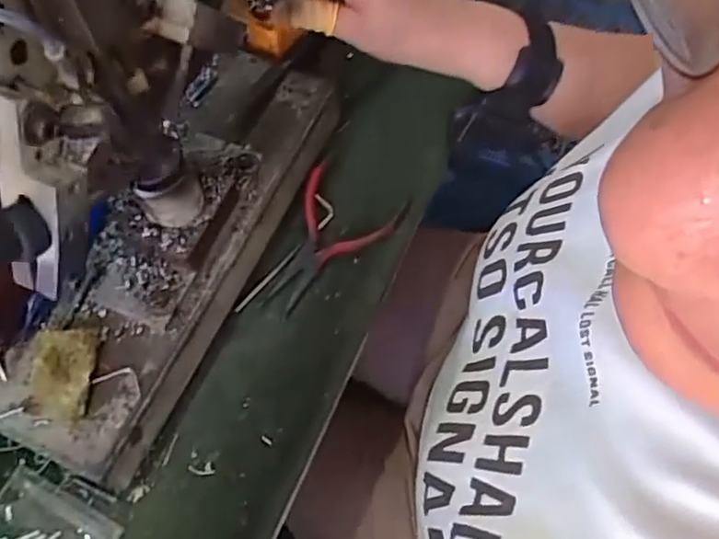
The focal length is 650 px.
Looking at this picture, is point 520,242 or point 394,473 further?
point 394,473

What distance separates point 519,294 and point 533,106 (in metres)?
0.18

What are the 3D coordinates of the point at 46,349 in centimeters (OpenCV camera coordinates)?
(-17.9, 4.5, 37.0)

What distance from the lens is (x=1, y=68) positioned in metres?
0.25

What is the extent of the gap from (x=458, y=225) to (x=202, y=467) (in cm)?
38.7

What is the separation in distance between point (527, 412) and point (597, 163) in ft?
0.46

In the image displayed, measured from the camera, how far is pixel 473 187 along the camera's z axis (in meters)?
0.67

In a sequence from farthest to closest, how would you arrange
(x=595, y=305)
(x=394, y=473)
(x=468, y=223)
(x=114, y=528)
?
1. (x=468, y=223)
2. (x=394, y=473)
3. (x=114, y=528)
4. (x=595, y=305)

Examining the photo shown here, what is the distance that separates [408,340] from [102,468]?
34.9 centimetres

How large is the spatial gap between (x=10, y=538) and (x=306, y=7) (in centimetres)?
37.1

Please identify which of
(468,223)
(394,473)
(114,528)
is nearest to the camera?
(114,528)

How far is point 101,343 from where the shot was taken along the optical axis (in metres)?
0.38

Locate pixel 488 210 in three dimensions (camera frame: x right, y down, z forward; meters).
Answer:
(0.135, -0.062, 0.679)

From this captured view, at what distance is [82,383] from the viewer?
0.36 meters

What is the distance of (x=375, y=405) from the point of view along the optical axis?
67.3cm

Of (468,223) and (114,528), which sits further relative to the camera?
(468,223)

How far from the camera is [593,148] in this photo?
36.5 centimetres

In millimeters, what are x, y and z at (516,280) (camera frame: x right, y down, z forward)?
(85, 6, 350)

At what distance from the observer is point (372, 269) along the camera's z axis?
0.45 metres

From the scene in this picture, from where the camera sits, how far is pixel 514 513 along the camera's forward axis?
280 mm

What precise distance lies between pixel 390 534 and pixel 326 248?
0.25m

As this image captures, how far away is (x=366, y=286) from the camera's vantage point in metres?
0.45

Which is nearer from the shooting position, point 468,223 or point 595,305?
point 595,305
